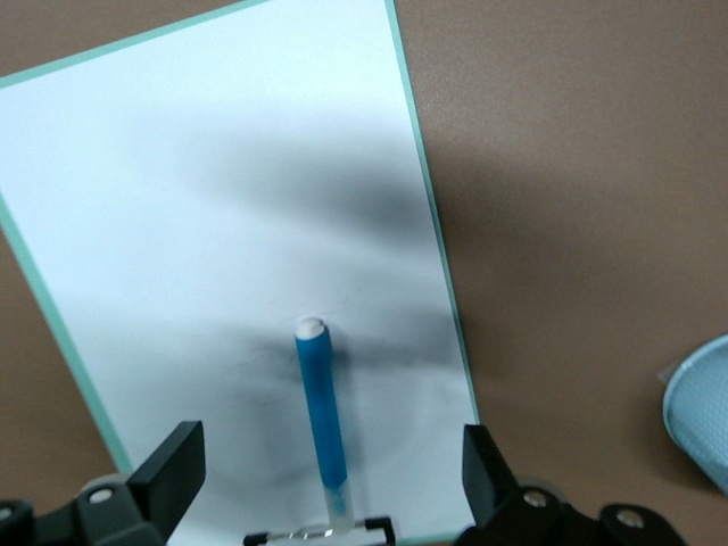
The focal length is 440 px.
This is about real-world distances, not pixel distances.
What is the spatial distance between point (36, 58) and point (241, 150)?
0.10 m

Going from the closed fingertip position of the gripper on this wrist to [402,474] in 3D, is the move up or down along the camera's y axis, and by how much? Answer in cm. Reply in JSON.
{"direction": "down", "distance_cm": 5.7}

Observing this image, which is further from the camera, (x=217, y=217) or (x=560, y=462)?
(x=560, y=462)

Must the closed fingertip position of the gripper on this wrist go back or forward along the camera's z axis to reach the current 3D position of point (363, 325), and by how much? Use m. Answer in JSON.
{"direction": "forward", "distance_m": 0.068}

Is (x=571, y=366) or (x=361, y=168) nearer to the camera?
(x=361, y=168)

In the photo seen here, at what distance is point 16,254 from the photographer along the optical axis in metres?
0.23

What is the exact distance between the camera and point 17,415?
0.27 metres

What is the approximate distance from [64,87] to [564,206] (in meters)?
0.25

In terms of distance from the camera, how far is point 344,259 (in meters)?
0.22

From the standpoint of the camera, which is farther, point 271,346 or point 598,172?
point 271,346

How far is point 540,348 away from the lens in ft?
0.76

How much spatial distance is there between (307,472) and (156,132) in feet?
0.67

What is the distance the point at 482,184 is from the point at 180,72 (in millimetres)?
151

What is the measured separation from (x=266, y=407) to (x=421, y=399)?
0.287 ft

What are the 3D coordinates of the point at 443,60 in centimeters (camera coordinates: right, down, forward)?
(3.4, -9.6, 19.6)

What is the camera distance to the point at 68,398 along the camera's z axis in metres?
0.26

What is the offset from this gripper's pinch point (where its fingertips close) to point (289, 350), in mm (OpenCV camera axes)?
(-31, -19, 75)

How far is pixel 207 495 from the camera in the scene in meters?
0.27

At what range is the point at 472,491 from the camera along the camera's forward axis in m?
0.14

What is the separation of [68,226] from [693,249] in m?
0.31

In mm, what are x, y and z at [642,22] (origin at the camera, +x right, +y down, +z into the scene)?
(118, -108, 186)

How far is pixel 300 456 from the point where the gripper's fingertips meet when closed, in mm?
109

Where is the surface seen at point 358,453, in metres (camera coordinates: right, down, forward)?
(-0.005, 0.103, 0.254)

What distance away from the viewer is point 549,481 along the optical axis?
9.76 inches

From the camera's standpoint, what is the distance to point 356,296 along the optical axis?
22.8cm
